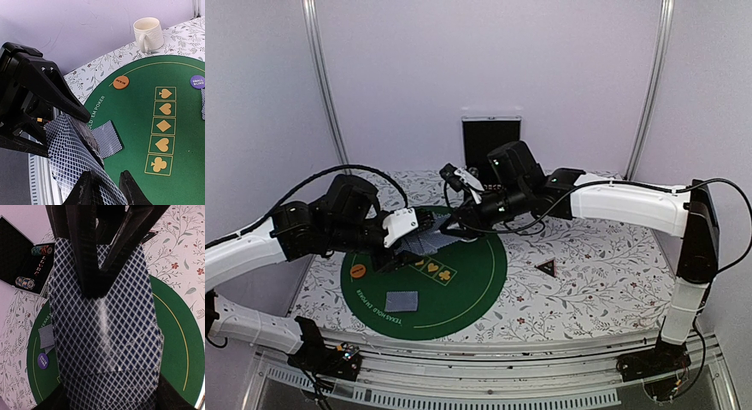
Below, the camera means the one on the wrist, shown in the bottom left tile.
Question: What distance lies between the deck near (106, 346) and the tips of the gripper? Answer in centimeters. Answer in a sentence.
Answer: Measured from the fingertips, the deck near (106, 346) is 3.5 cm away.

